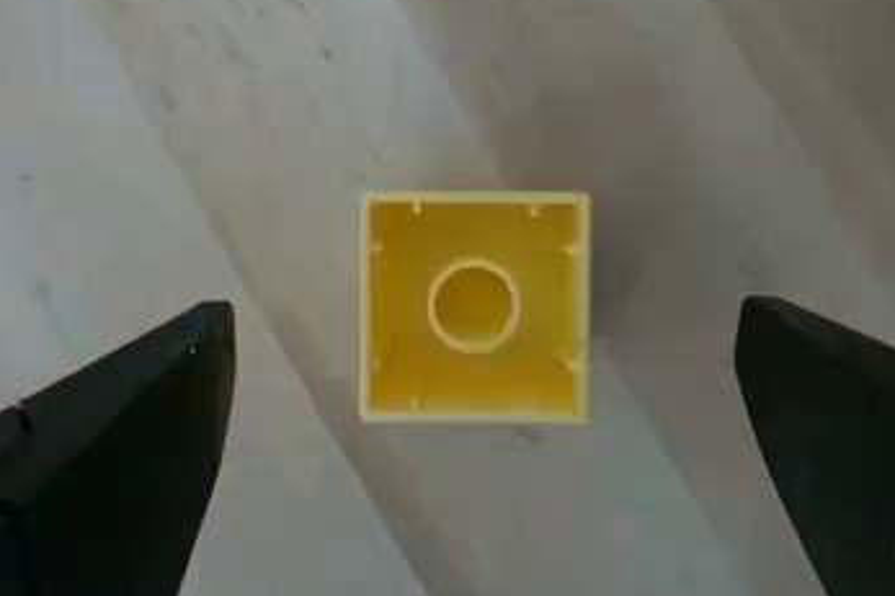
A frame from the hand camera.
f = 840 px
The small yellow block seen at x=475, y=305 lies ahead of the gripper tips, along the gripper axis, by 0.011 metres.
